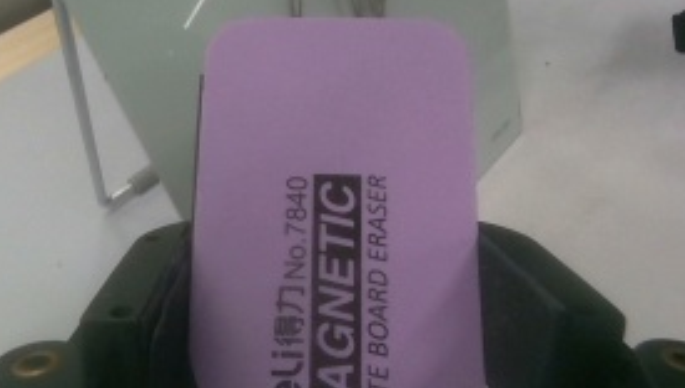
[request] Who's closer to the camera, the point at x=183, y=197 or the point at x=123, y=386? Answer in JSON.
[reply] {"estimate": "point at x=123, y=386"}
[request] Point to an eraser, then give the depth in cm. Answer in JSON.
[reply] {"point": [335, 267], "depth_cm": 8.1}
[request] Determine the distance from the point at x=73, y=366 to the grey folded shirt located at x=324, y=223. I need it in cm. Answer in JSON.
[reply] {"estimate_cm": null}
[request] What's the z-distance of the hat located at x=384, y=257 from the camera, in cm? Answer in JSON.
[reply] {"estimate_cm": null}
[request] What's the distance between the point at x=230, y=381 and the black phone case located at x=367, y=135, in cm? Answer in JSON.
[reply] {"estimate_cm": null}
